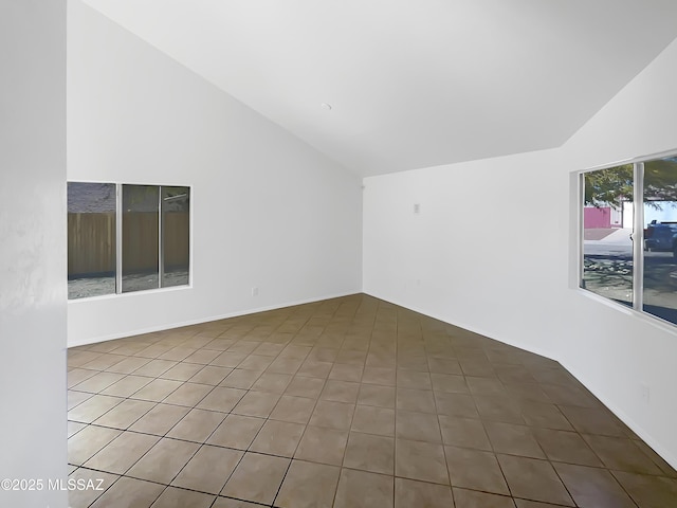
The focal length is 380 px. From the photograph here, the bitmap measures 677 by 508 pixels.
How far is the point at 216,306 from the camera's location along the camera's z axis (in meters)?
5.37

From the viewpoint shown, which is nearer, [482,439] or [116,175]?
[482,439]

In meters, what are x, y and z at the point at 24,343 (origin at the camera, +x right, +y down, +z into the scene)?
(-1.03, 0.29, 1.24)

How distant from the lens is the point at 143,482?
212 centimetres

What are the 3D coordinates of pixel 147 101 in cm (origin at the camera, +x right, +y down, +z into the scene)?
(-234, -188, 464)

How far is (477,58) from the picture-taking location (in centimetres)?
290

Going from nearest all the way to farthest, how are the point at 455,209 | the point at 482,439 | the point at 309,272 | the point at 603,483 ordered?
the point at 603,483 → the point at 482,439 → the point at 455,209 → the point at 309,272

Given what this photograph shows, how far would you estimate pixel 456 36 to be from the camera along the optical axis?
2734 millimetres

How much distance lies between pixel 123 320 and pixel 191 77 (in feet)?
10.5

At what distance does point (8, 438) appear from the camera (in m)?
1.14

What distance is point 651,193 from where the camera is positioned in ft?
8.89

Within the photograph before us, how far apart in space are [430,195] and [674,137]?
335 centimetres

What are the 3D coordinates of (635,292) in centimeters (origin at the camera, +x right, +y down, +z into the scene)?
(224, 29, 285)

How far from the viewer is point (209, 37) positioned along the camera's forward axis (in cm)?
403

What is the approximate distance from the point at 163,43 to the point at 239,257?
283 cm

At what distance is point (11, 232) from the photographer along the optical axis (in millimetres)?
1155

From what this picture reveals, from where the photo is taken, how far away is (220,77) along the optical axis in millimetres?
4895

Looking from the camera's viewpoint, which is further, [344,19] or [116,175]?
[116,175]

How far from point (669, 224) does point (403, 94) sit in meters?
2.44

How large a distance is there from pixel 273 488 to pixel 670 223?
300cm

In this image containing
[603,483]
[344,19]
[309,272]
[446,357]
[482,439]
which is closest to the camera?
[603,483]

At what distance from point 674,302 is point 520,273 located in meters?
1.78

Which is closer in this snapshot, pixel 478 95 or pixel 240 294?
pixel 478 95
